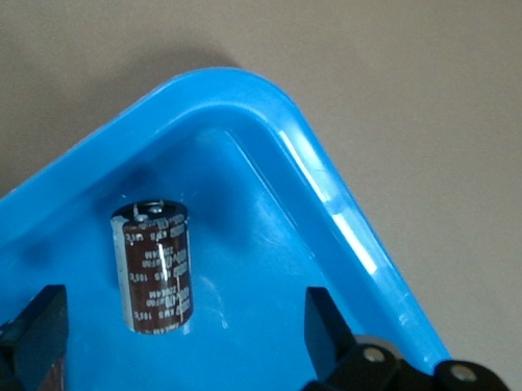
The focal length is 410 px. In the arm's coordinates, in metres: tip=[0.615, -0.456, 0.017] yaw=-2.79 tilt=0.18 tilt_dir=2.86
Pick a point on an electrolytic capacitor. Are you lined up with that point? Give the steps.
Electrolytic capacitor: pixel (153, 265)
Where the gripper would land: (186, 308)
Gap right in the image ≈ -0.013 m
Gap up in the image ≈ 0.024 m
Image right, in the arm's axes = (cos(yaw), sin(yaw)) = (cos(-2.79), sin(-2.79)) = (-0.939, -0.344)
Image up, in the arm's axes = (-sin(yaw), cos(yaw)) = (0.344, -0.939)
Move = gap right * image right + gap up * image up = -0.013 * (-0.939, -0.344) + 0.024 * (0.344, -0.939) = (0.020, -0.018) m
Target = tip + move = (0.615, -0.456) + (0.020, -0.018) = (0.635, -0.474) m
Length of the move = sqrt(0.020^2 + (-0.018)^2) = 0.027 m
Lined up (within 0.02 m)? 0.027 >= 0.02, so no
